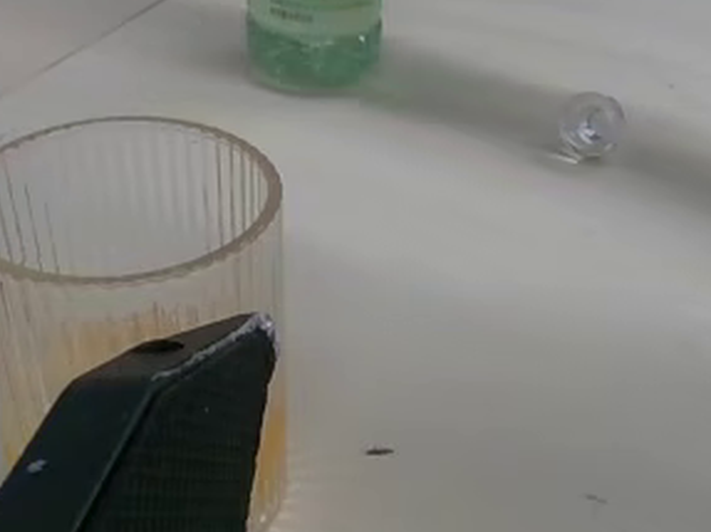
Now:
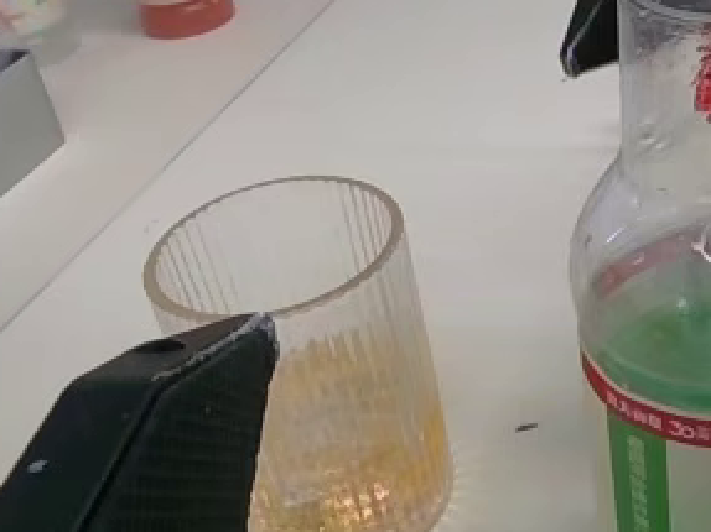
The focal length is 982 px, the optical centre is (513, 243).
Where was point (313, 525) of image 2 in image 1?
hidden
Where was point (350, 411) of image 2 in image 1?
hidden
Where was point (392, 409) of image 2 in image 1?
hidden
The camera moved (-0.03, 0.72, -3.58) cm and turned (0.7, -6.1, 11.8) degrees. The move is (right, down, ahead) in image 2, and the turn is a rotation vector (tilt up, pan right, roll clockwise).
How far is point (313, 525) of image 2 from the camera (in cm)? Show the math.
Match in image 1: hidden, so can't triangulate
Depth ≈ 26.3 cm
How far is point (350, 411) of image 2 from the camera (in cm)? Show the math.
Match in image 1: hidden, so can't triangulate
Depth ≈ 24.6 cm
